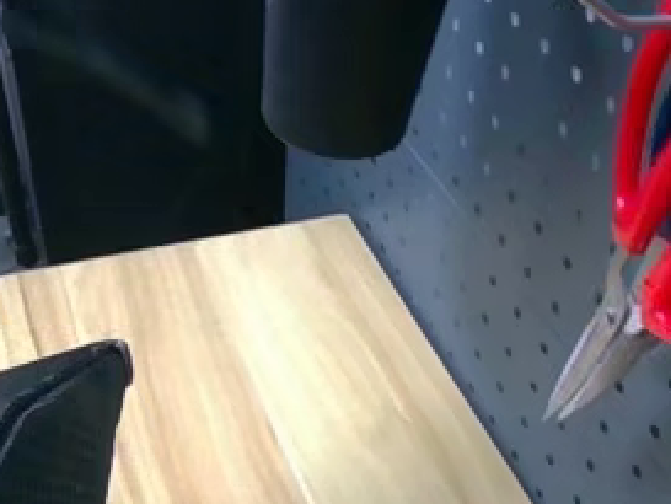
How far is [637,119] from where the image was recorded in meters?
0.283

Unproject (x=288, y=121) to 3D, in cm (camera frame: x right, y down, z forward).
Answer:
(-1.9, -5.4, 40.9)

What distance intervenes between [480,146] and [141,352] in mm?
223

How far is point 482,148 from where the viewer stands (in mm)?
448

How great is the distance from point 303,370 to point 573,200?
21.5 centimetres

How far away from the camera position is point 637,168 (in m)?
0.284

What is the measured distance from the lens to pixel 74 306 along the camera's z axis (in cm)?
57.4

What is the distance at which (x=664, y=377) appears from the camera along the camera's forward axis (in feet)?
1.113

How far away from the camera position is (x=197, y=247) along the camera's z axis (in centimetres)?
63.0

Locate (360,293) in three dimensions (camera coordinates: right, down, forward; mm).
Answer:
(15, 26, 597)

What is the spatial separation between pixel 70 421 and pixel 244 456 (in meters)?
0.410

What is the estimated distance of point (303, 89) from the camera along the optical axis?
1.280ft

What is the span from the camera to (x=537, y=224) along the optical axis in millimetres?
412

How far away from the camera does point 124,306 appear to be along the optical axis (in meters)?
0.576

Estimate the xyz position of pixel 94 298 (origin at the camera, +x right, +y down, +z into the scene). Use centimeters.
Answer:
(-14.2, 2.8, 58.2)

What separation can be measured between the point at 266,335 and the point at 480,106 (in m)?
0.197
